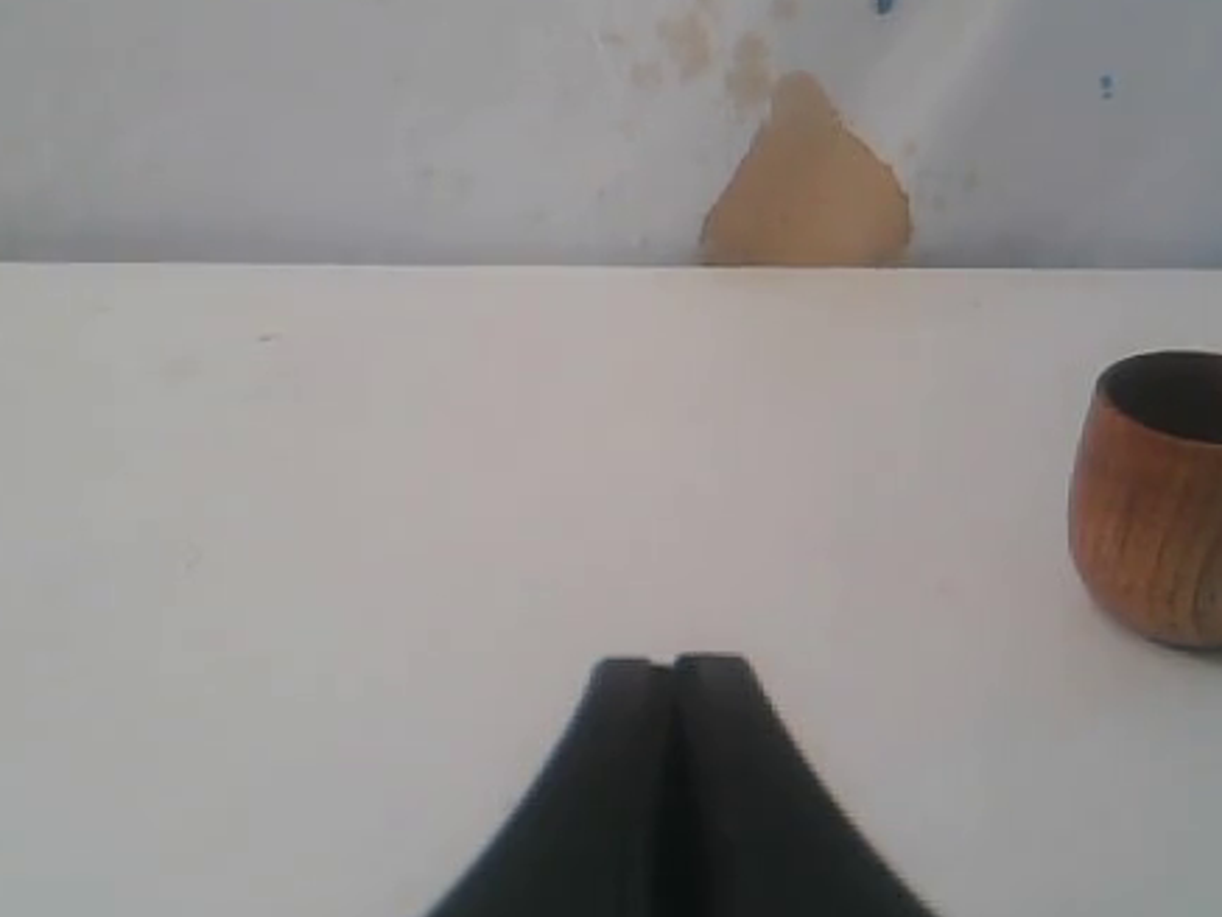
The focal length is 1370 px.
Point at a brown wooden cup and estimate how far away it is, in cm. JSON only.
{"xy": [1198, 496], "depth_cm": 34.8}
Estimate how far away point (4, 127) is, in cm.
67.6
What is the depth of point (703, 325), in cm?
59.1
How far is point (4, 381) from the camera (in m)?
0.559
